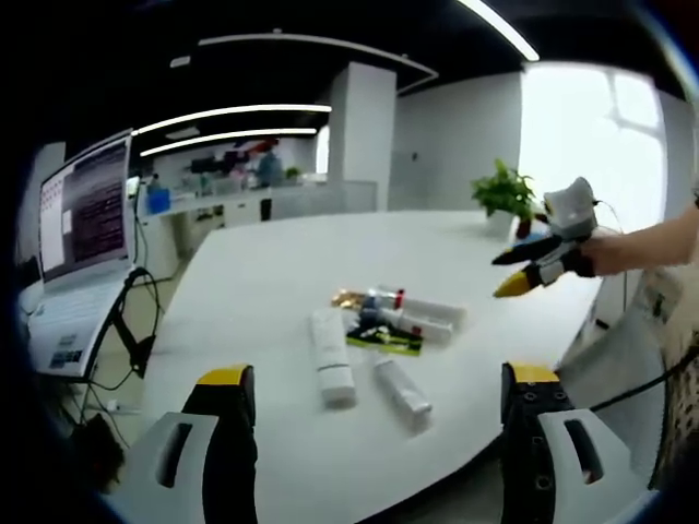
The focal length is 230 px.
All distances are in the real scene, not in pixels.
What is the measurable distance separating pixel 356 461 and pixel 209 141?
632.8cm

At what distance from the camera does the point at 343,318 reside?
1.318 ft

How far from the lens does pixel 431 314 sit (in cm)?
38.5

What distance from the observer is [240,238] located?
31.84 inches

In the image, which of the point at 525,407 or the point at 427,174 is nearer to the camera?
the point at 525,407

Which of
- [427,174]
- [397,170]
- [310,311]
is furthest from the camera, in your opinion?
[397,170]

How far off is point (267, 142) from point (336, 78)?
326.4 centimetres

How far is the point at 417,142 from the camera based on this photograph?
10.057 feet

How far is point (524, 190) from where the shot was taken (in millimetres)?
906

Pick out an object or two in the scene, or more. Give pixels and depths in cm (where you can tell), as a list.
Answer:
- green sachet (381,342): 34.7 cm
- white table (273,273): 54.7 cm
- open laptop (82,218)
- potted plant (502,192): 96.4 cm
- smaller tube (400,393): 23.2 cm
- red-capped bottle (426,308): 38.7 cm

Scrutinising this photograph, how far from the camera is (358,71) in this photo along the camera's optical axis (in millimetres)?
2088

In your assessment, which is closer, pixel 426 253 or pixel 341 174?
pixel 426 253

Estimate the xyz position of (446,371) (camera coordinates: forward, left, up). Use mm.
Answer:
(292, -104, -145)

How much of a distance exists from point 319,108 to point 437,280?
15.854 feet

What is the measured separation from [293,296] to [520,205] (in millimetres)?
1044

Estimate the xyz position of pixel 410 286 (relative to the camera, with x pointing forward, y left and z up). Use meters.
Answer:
(0.522, -0.086, -0.040)

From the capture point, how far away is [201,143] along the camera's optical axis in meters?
3.835

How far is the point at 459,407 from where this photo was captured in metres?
0.234
